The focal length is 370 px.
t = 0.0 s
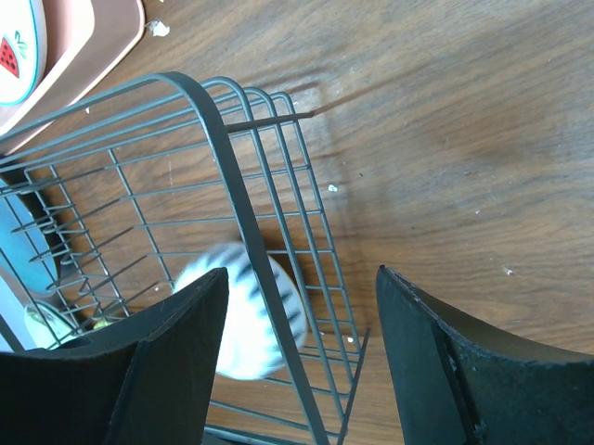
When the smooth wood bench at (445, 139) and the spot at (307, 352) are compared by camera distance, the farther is the spot at (307, 352).
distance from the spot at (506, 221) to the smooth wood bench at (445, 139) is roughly 5.9 centimeters
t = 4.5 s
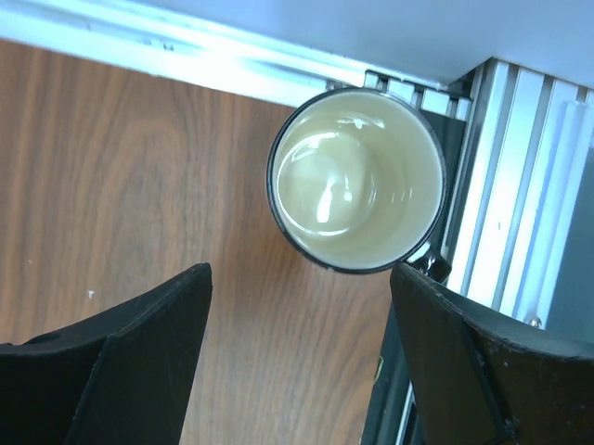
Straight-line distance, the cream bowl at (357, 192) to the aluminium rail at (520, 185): 12.7 centimeters.
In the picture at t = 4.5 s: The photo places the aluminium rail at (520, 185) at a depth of 27.5 centimeters.
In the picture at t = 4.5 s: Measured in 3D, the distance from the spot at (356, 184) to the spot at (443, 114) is 9.6 centimeters.
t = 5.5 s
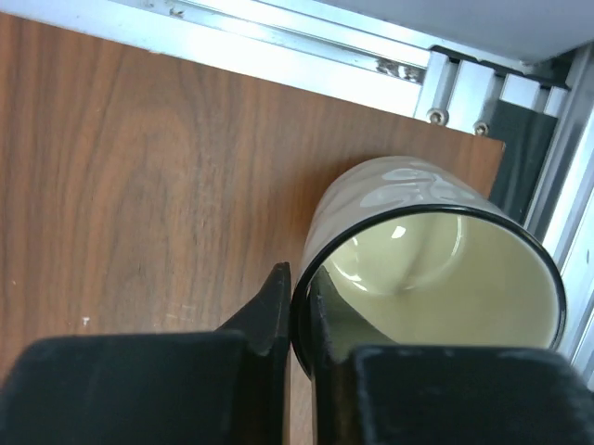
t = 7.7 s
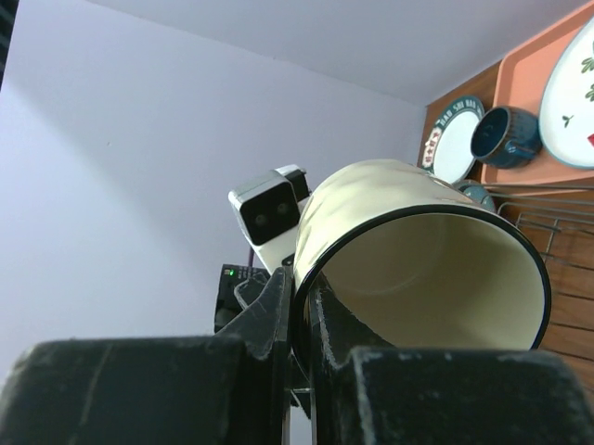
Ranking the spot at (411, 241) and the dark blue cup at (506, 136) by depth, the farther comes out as the dark blue cup at (506, 136).
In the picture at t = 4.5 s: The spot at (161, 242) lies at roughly 24.5 centimeters from the camera.
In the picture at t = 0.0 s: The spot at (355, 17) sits 19.9 centimeters from the camera.
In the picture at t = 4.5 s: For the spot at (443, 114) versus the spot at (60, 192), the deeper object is the spot at (443, 114).
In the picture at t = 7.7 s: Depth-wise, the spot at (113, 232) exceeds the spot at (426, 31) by 15.0 centimeters.
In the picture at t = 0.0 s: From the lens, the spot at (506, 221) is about 21.0 centimeters away.
